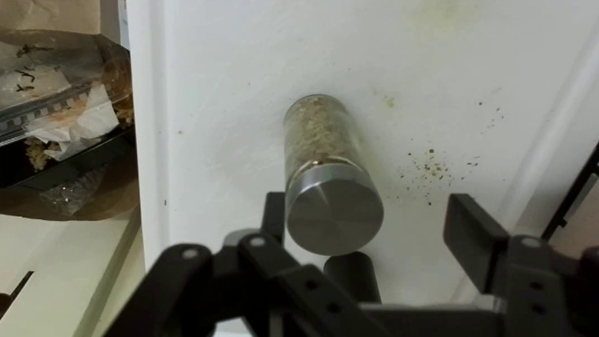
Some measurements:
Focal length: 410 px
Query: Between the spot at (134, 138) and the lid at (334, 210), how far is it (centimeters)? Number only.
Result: 36.7
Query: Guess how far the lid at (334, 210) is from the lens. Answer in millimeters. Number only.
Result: 180
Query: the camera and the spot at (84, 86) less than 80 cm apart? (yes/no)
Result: Yes.
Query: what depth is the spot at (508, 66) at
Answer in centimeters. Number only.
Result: 25.1
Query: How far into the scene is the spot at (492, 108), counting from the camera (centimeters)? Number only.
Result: 26.6
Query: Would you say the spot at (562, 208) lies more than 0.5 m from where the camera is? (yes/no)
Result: No.
